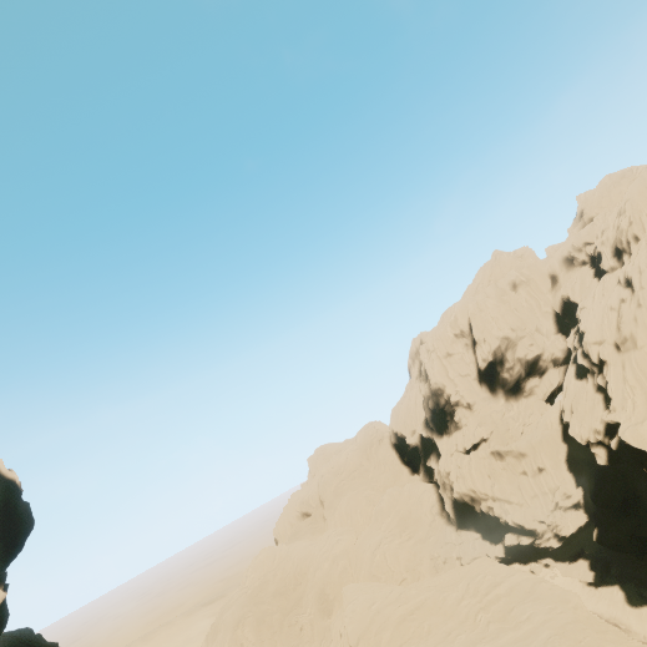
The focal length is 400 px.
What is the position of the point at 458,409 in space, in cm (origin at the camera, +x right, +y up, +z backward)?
(2260, -1458, -6563)

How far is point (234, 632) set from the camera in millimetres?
65337

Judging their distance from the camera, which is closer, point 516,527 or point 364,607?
point 364,607

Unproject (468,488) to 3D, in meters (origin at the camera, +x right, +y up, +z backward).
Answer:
(22.61, -25.80, -60.72)

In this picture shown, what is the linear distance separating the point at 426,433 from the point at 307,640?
1570 inches

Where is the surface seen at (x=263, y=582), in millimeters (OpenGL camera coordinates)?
(-11067, -48741, -73356)

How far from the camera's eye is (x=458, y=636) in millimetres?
36806

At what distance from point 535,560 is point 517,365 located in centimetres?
2939

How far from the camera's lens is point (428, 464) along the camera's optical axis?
78098 millimetres

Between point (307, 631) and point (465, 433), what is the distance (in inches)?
1663

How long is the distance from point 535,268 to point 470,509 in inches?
1743

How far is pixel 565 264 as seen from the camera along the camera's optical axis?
6938 centimetres

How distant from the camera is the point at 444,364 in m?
66.5

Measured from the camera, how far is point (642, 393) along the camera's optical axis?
42.4 meters

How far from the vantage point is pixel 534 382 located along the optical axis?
66.9m

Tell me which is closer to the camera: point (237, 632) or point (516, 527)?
point (516, 527)

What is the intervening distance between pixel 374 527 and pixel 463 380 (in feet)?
109

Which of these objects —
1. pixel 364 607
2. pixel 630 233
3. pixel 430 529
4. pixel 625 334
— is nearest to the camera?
pixel 364 607

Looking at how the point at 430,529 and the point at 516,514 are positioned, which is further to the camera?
the point at 430,529

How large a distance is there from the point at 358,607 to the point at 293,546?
38838 mm

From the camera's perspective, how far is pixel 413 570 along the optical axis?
65.3 meters

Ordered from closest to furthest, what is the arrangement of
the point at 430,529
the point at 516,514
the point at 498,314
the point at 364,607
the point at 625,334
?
the point at 364,607
the point at 625,334
the point at 516,514
the point at 498,314
the point at 430,529

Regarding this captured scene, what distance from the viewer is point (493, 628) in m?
36.7
